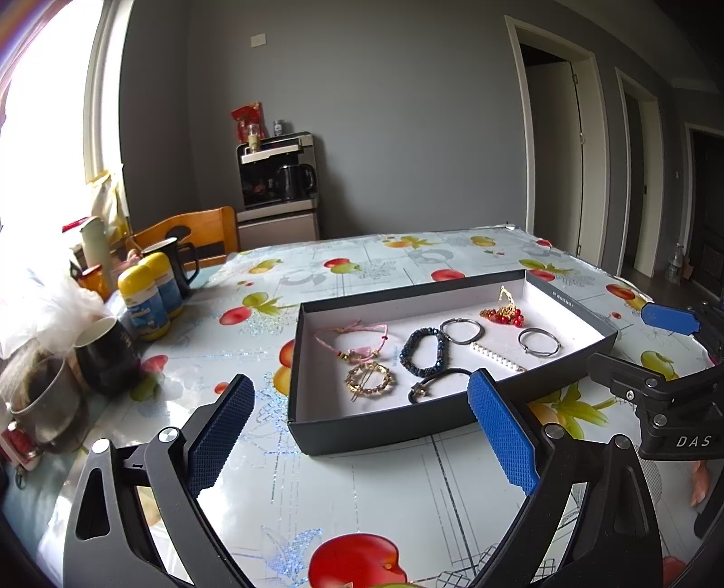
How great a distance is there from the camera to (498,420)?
0.082 m

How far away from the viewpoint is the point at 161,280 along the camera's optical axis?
0.359 metres

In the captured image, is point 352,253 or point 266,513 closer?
point 266,513

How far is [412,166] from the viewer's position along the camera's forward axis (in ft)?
4.454

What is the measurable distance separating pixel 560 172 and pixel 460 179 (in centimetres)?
113.4

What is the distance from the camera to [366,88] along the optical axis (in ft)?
3.787

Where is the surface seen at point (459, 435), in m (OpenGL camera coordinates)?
(0.070, -0.098, -0.176)

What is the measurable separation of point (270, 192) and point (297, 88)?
23.51 inches

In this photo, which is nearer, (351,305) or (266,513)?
(266,513)

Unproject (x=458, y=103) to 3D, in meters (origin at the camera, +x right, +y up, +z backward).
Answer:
(0.531, 1.090, -1.202)

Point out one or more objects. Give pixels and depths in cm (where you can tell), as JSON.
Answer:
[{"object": "shallow black cardboard tray", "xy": [388, 431], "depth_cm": 16.7}, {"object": "dark blue beaded bracelet", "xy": [424, 352]}]

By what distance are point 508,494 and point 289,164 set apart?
143.1cm

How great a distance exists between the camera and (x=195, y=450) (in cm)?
6.2

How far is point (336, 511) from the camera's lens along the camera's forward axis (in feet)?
0.440

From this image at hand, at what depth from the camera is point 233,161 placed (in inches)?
49.59

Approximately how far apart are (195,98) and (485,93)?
1664 millimetres

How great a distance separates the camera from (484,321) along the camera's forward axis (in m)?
0.297

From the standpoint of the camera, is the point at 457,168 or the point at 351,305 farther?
the point at 457,168
